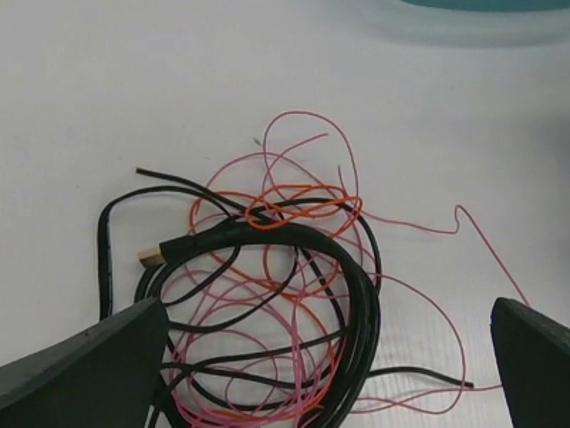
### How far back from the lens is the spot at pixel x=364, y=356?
~29.3 centimeters

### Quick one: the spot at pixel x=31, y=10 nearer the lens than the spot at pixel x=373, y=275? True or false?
false

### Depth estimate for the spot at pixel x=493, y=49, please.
~38.1 centimeters

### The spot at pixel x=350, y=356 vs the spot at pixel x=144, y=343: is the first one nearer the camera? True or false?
false

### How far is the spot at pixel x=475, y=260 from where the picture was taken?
~33.4 centimeters

